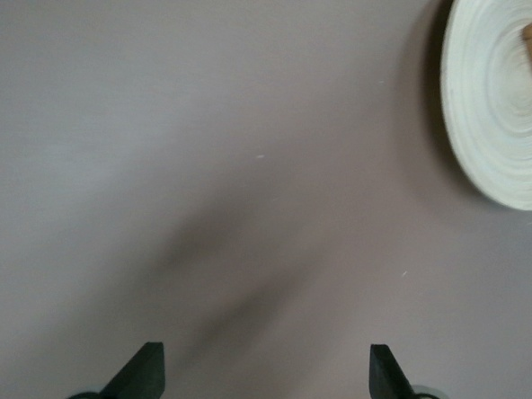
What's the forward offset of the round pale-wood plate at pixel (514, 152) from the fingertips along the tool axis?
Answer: Approximately 249 millimetres.
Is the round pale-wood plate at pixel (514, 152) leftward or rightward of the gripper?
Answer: Right, that's it.
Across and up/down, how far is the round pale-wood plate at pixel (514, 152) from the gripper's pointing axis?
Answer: Go 271 millimetres to the right and 119 millimetres up.
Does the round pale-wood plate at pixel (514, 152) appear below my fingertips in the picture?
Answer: No.
